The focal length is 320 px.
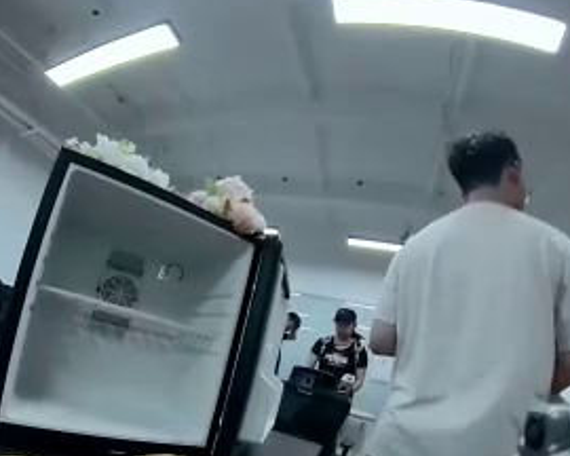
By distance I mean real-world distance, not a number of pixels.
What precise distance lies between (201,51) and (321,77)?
1.171m

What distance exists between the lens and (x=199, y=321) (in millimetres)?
668

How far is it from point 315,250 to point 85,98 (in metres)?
3.909

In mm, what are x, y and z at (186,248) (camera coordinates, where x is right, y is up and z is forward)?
(-211, -37, 684)

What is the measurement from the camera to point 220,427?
51.1cm

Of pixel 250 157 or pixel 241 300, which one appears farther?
pixel 250 157

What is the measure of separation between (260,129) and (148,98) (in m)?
1.375

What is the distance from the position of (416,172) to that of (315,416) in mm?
3425

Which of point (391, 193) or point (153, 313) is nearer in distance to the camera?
point (153, 313)

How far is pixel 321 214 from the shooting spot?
5302mm

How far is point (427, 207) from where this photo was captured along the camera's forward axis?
484.0 cm

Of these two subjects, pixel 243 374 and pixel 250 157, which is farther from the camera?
pixel 250 157

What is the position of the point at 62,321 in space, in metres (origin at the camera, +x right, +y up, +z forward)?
(-0.457, -0.172, 0.534)

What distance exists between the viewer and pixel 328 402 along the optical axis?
5.733ft

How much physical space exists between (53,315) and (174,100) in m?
3.713

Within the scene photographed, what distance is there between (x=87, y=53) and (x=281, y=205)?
11.704 feet

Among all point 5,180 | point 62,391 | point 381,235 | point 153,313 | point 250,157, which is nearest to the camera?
point 62,391

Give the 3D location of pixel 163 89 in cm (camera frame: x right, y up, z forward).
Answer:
(-128.4, 165.9, 359.7)

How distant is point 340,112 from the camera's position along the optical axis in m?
3.694

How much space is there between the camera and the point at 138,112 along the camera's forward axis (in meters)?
3.926

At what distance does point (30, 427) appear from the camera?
0.298 metres

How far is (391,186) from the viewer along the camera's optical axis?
4.628m

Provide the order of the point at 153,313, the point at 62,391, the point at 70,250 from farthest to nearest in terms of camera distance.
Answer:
1. the point at 153,313
2. the point at 70,250
3. the point at 62,391
